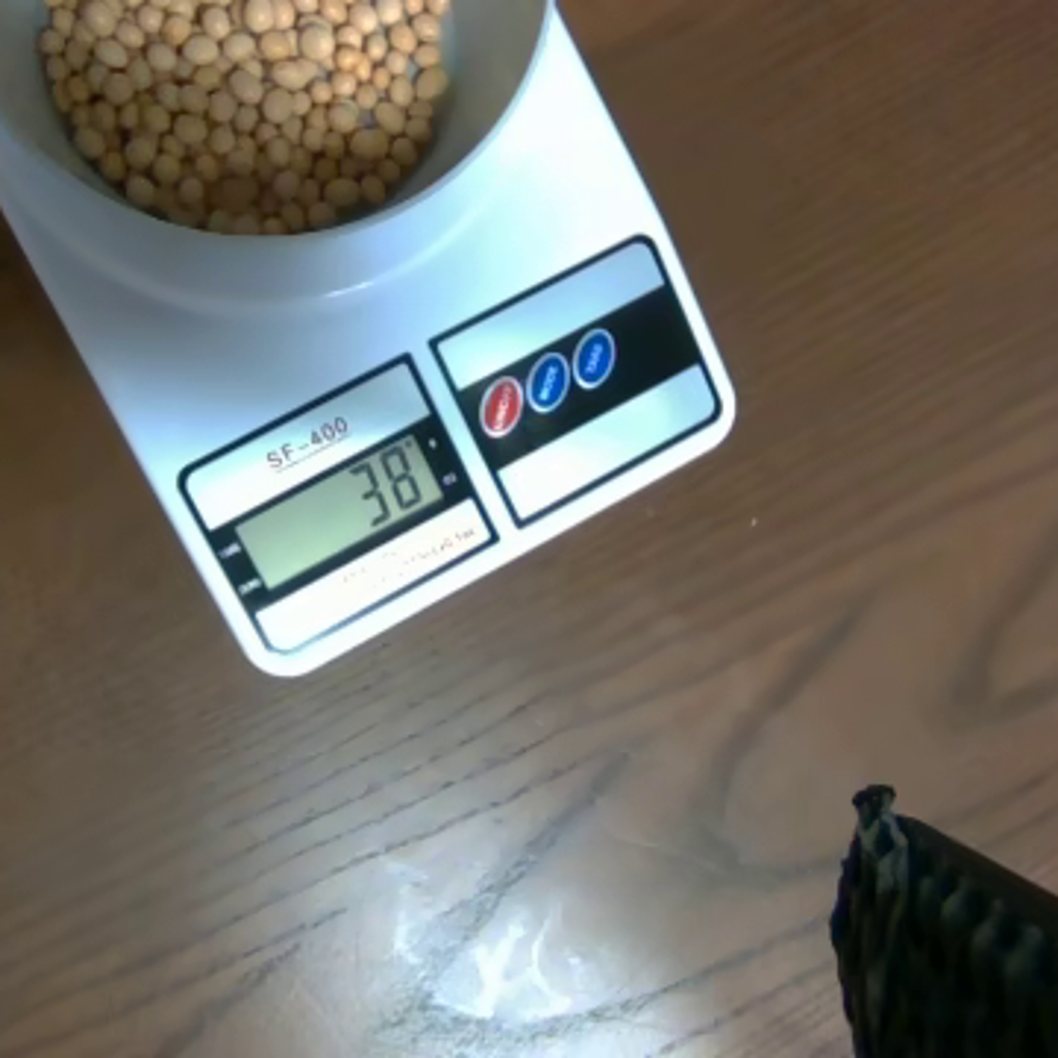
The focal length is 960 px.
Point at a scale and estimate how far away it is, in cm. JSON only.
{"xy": [606, 368], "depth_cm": 25.7}
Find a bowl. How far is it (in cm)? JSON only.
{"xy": [254, 207], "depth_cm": 21.7}
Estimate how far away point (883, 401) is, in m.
0.29
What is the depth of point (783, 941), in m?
0.28
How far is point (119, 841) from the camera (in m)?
0.26
